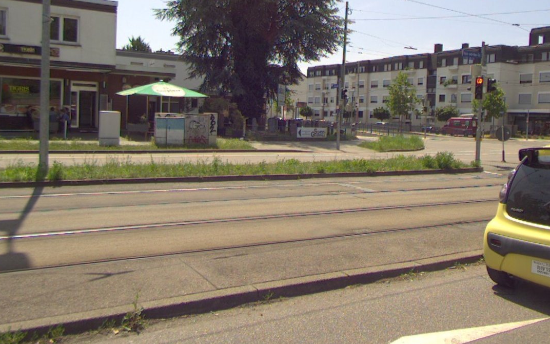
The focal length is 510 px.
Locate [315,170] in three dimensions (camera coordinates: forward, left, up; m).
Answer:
(12.98, -1.05, 0.04)

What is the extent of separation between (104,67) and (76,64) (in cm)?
142

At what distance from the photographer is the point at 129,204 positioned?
817cm

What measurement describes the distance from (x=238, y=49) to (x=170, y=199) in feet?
101

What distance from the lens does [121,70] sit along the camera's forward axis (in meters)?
30.1

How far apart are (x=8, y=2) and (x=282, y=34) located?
1785 cm

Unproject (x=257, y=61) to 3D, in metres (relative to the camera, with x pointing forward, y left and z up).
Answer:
(37.60, 1.34, 8.02)

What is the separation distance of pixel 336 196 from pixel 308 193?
22.3 inches

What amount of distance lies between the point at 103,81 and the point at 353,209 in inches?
932

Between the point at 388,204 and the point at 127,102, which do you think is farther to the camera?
the point at 127,102

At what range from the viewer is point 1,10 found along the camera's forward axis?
24.2 metres

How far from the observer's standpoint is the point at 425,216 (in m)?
7.97

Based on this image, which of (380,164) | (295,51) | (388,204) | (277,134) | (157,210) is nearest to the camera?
(157,210)

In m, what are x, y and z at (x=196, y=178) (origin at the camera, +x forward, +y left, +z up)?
(11.25, 1.74, -0.13)

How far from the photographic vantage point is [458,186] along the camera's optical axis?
11701 mm

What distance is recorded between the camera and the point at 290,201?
8.92m

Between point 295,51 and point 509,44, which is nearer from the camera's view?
point 295,51

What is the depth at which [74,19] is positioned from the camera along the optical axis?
25735 millimetres

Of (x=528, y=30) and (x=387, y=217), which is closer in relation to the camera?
(x=387, y=217)

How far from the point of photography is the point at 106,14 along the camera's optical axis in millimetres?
26380

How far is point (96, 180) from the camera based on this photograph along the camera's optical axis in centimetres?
1022

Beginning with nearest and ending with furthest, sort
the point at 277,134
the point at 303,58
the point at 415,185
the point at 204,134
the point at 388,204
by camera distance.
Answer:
the point at 388,204, the point at 415,185, the point at 204,134, the point at 277,134, the point at 303,58

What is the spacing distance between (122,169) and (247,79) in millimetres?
28102
